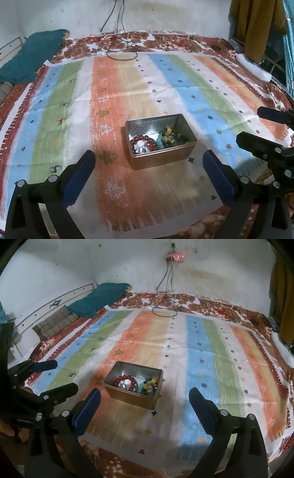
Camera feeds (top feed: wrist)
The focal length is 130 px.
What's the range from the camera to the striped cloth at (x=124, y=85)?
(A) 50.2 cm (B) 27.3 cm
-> (A)
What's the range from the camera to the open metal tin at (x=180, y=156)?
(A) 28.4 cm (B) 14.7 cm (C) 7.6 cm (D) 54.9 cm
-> (A)
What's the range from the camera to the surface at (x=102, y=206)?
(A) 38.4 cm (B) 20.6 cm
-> (B)
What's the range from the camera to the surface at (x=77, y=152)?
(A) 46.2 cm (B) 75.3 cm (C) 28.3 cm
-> (C)
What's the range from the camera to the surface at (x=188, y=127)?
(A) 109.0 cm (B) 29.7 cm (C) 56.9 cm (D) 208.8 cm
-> (B)
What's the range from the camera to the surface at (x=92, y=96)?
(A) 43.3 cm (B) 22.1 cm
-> (A)
